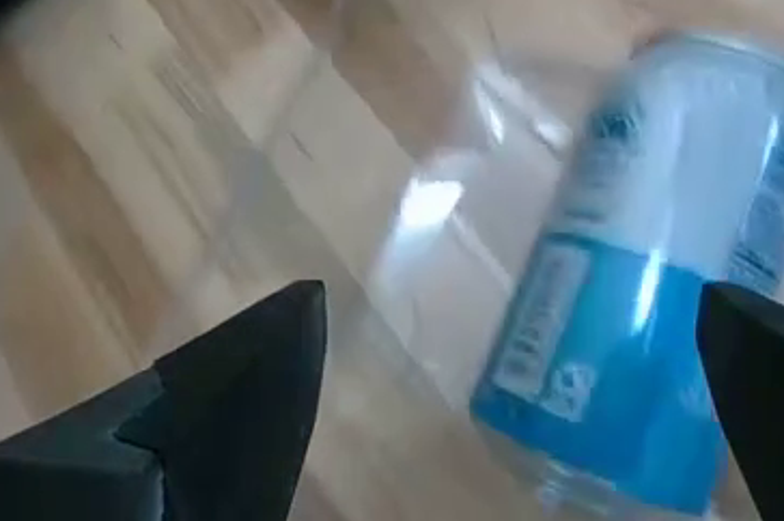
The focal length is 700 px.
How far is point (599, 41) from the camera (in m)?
0.248
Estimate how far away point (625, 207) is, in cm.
17.2
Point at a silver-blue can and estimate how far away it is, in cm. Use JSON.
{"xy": [662, 276], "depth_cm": 16.5}
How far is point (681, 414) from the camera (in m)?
0.162
